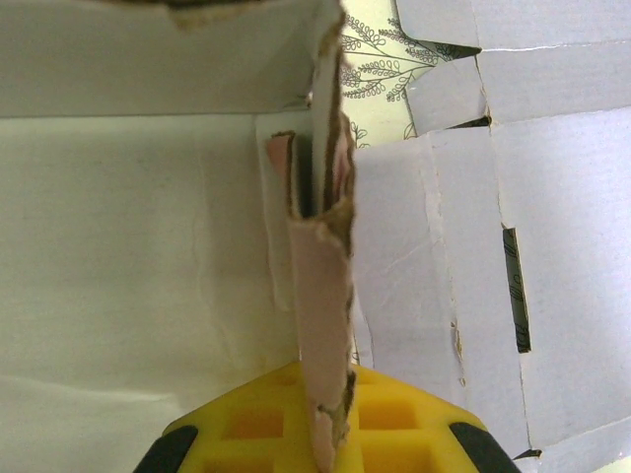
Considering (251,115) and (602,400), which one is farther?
(602,400)

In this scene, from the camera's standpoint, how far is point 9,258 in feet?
0.38

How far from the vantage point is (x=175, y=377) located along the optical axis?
0.405 feet

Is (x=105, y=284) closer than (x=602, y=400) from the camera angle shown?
Yes

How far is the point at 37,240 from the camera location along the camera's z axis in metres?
0.12

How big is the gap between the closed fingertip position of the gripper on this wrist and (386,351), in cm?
5.4

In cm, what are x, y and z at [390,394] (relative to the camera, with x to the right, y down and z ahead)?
(1.4, 3.0, 7.3)

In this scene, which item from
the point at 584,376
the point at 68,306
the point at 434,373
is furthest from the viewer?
the point at 584,376

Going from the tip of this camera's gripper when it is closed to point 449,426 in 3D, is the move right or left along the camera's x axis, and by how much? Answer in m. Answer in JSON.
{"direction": "right", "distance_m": 0.020}

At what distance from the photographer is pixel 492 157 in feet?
0.47

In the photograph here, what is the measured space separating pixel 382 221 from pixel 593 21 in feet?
0.44

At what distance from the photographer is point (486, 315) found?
146mm

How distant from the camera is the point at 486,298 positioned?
5.74 inches

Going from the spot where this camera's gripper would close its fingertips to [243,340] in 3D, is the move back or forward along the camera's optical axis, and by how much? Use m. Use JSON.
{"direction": "forward", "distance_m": 0.034}

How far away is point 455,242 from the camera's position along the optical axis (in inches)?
5.56

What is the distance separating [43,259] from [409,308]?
0.12 metres

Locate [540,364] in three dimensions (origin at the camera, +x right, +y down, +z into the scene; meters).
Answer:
(0.091, 0.052, 0.156)

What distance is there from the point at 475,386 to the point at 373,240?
7.0 centimetres

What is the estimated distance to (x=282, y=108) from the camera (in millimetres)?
125

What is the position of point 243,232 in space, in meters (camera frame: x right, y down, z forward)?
(-0.025, -0.001, 0.126)

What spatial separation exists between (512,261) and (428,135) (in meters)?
0.06

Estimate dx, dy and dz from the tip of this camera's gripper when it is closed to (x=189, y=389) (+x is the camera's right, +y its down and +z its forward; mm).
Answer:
(-43, 14, 31)

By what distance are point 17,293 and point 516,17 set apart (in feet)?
0.67

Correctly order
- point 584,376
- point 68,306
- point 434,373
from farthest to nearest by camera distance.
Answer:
point 584,376, point 434,373, point 68,306

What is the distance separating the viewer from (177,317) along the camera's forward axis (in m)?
0.12

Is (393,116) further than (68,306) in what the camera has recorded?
Yes

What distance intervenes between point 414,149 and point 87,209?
109 mm
